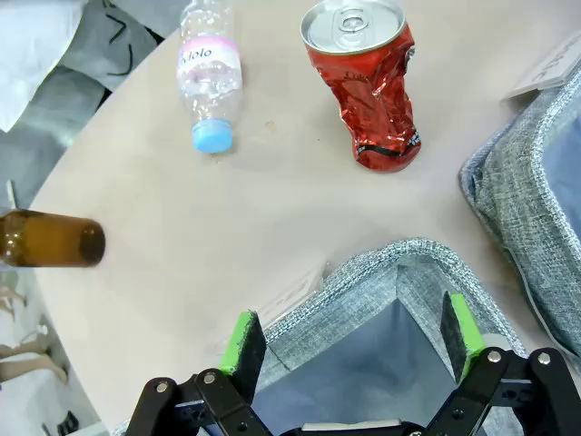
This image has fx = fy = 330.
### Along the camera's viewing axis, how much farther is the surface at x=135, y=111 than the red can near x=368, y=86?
17.4 cm.

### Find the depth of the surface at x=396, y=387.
21.6 cm.

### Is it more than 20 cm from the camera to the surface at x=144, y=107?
Yes.

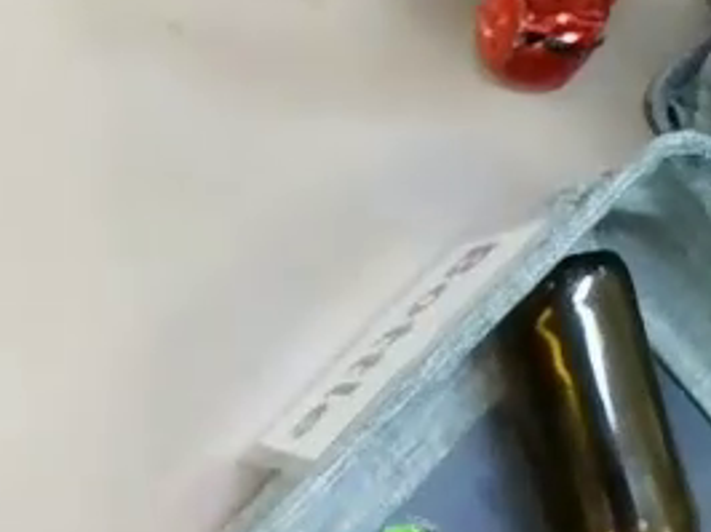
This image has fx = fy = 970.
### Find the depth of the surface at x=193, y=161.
36.9 cm.

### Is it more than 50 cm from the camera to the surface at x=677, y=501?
No.

